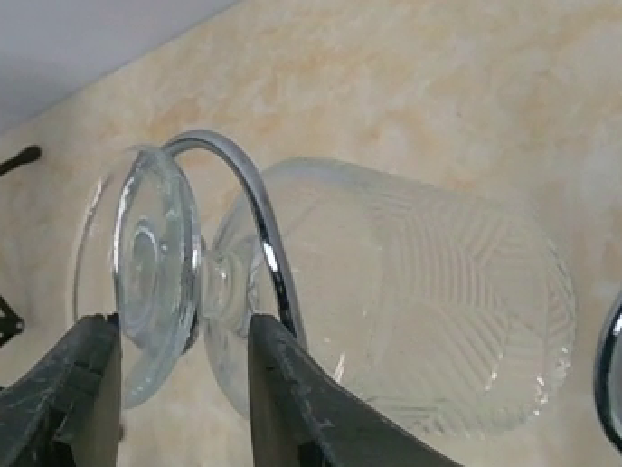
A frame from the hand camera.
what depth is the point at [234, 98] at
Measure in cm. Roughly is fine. Approx. 67 centimeters
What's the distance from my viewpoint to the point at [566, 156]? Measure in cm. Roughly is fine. Approx. 47 centimeters
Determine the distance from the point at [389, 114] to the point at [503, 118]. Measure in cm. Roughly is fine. Approx. 9 centimeters
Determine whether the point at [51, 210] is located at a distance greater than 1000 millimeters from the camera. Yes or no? No
